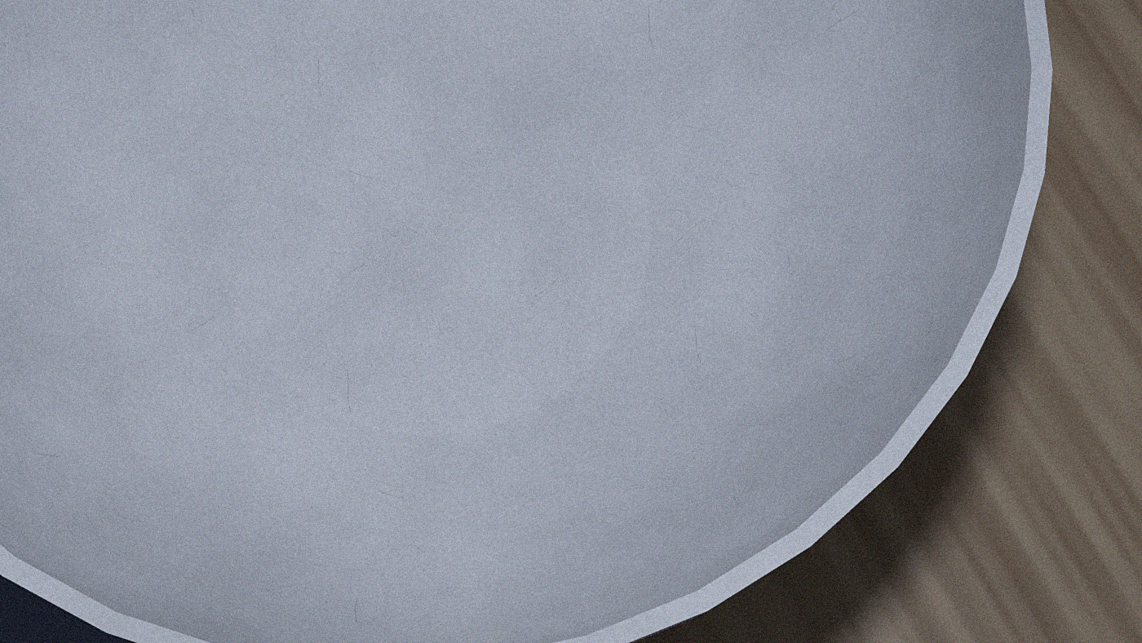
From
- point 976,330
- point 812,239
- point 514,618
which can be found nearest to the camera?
point 976,330

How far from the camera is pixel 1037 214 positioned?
395 millimetres

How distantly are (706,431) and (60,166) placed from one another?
11.9 cm

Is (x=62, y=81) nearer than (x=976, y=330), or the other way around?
(x=976, y=330)

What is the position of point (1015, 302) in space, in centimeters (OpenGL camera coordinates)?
(7.8, 0.3, -38.9)

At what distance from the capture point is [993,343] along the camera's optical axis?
0.387 metres

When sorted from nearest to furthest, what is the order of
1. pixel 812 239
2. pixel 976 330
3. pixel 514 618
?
1. pixel 976 330
2. pixel 514 618
3. pixel 812 239

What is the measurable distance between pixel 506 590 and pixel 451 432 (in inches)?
1.63

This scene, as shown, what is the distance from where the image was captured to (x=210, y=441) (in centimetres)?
37.1

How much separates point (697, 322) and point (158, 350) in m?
0.092

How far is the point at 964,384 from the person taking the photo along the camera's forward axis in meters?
0.384

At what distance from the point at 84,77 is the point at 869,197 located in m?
0.137

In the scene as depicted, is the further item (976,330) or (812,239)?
(812,239)

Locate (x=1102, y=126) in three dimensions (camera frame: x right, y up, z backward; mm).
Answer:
(96, 35, -400)

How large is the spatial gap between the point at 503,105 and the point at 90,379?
0.290 feet

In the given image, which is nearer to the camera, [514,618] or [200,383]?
[514,618]

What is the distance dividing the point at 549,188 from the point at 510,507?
60 millimetres

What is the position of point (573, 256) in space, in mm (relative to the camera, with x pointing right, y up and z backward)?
(0, 11, -388)

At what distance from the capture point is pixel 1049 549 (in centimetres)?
37.4

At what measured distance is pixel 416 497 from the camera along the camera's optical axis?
0.370 m

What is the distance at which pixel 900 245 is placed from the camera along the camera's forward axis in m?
0.353

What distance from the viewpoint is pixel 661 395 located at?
14.78 inches

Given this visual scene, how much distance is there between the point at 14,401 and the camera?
0.350 metres
